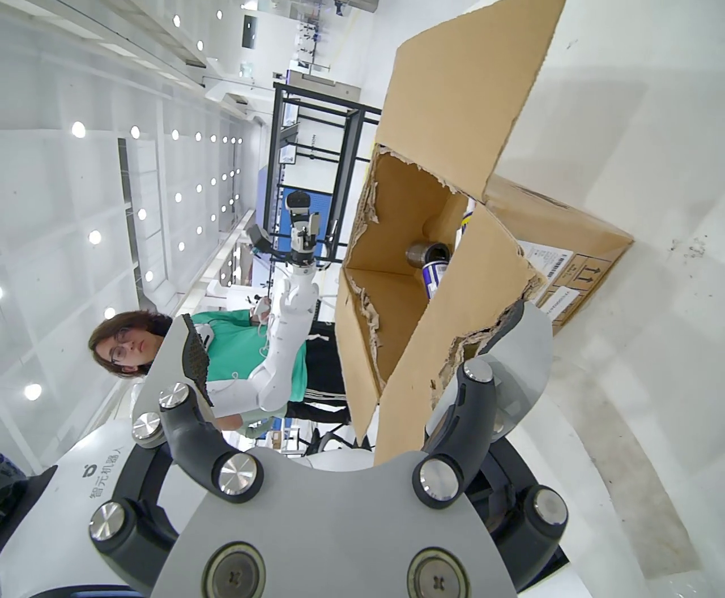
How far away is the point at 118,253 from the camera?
4.688 metres

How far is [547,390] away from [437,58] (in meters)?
0.351

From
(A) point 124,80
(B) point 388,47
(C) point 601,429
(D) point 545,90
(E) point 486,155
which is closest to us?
(E) point 486,155

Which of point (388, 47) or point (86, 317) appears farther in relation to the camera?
point (86, 317)

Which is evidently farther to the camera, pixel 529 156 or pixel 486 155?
pixel 529 156

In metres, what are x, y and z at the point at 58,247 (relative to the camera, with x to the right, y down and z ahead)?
(-4.019, -0.516, 3.677)

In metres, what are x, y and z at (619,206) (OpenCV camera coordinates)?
(0.246, -0.070, 0.224)

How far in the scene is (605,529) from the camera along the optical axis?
0.202 metres

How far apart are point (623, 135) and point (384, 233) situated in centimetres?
32.9

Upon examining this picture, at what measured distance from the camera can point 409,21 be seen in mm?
2447

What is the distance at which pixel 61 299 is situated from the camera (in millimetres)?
3822

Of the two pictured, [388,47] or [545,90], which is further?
[388,47]

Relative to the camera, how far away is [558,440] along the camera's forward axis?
0.261m

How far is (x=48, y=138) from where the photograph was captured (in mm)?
3244

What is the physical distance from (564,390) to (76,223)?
220.26 inches

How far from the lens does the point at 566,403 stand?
0.259m

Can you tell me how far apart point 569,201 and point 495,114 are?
17.9 centimetres

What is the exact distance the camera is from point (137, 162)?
471.7 cm

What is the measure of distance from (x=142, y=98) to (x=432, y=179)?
633.0 cm

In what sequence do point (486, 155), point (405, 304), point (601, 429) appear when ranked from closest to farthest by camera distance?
1. point (486, 155)
2. point (601, 429)
3. point (405, 304)

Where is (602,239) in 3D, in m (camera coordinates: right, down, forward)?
(0.206, -0.036, 0.203)

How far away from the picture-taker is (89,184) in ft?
13.029

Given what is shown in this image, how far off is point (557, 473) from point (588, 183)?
29.4 centimetres
